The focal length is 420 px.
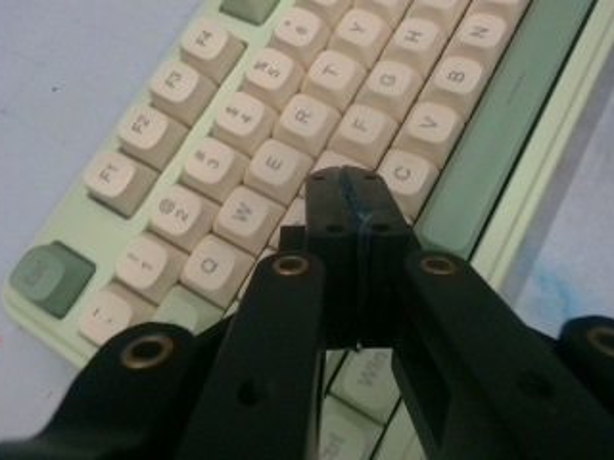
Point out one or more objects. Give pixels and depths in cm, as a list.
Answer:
- keyboard (296,106): 13.7 cm

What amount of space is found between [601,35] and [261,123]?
0.383 ft

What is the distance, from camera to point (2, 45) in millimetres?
226

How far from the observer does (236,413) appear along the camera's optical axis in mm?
50

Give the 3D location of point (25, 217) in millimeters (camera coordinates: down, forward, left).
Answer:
(-5, 186, 124)

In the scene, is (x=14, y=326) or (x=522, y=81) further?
(x=14, y=326)

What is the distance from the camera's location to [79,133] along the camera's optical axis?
196mm

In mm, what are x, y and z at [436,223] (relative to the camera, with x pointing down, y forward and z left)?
(-2, 119, -37)

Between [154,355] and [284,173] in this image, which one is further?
[284,173]

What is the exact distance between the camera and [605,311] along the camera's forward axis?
127 mm

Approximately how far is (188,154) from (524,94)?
10.9cm

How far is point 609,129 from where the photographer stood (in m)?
0.145

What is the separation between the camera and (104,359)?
0.061 meters

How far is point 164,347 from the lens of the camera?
63mm

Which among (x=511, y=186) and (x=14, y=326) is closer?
(x=511, y=186)

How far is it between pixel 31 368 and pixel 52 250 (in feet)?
0.201

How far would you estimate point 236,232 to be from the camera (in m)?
0.127

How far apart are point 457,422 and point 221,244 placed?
0.284 ft
